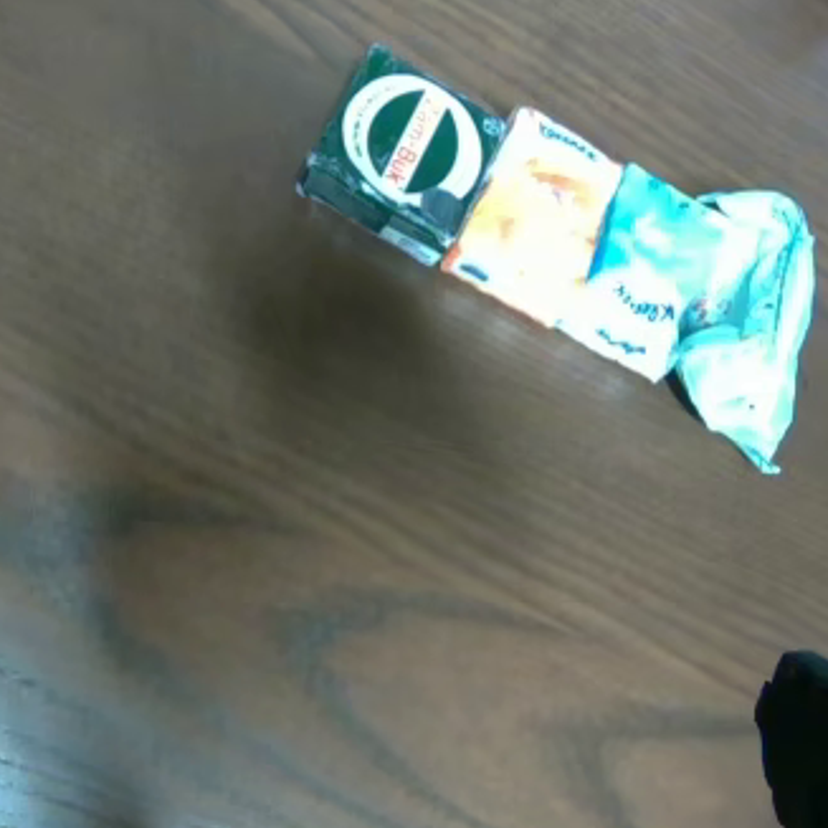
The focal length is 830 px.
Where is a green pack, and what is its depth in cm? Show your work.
Location: (393, 170)
Edges: (336, 116), (475, 195)
Size in the image = √((475 − 336)² + (195 − 116)²) = 160 px
Actual size ≈ 5.9 cm
Distance from the camera = focal length × actual size ÷ size in the image = 830 × 5.9 ÷ 160 = 30.6 cm
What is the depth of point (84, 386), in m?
0.276
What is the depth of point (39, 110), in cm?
29.6
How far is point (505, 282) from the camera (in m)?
0.318
